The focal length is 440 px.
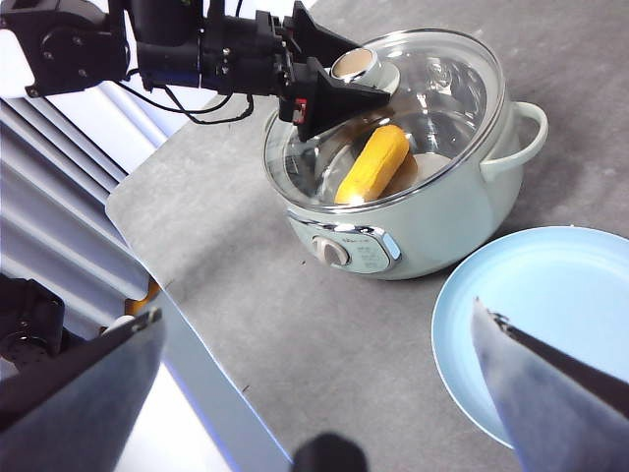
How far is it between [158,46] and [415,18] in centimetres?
53.2

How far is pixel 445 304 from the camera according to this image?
0.411 m

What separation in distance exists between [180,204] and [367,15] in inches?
18.98

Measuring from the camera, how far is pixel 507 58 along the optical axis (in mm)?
592

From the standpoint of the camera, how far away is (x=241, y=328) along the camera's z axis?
51.5 cm

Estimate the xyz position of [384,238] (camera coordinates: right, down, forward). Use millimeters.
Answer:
(53, 3, 377)

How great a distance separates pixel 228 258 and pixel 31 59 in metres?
0.327

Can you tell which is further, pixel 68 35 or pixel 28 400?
pixel 68 35

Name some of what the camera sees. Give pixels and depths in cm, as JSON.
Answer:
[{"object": "steamer", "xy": [413, 210], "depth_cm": 36.1}, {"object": "plate", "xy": [550, 325], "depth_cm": 37.5}, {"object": "yellow corn", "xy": [373, 162], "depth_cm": 46.3}]

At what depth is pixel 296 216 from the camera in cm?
41.5

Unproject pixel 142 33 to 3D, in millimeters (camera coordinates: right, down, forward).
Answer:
(-138, -153, 340)

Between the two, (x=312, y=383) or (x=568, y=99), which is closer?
(x=312, y=383)

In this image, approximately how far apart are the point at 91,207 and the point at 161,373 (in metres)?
1.164

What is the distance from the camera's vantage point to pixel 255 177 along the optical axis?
2.197 ft

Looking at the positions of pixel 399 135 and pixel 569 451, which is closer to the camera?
pixel 569 451

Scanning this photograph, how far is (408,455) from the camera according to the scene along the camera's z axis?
1.209 feet

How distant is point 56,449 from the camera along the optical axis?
81mm

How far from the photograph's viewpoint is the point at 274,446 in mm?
425
